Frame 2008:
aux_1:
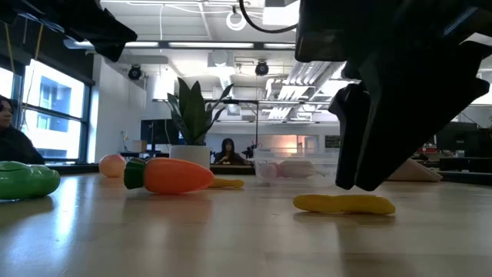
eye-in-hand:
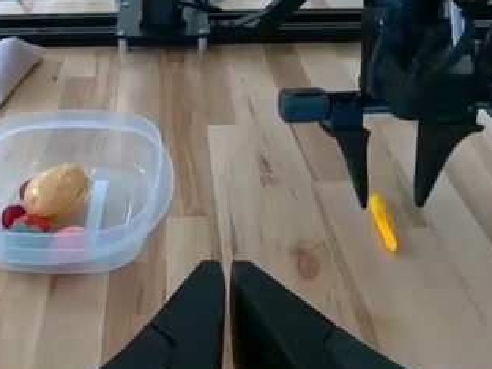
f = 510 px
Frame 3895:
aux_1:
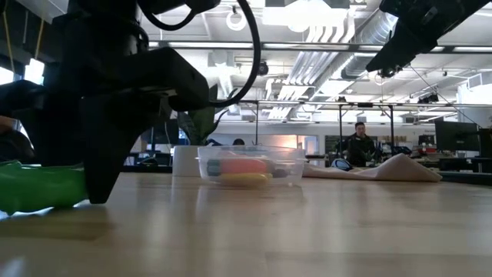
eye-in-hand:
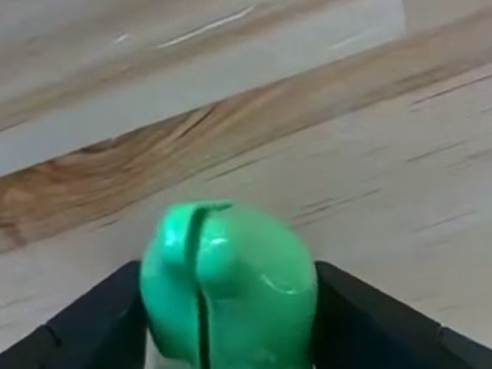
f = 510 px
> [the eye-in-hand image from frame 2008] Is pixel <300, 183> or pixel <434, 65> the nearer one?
pixel <434, 65>
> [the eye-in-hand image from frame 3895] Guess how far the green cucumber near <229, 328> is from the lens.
82 mm
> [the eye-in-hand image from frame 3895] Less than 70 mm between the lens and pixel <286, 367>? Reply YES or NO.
NO
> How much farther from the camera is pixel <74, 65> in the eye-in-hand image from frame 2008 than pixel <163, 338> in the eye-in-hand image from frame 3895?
554 mm
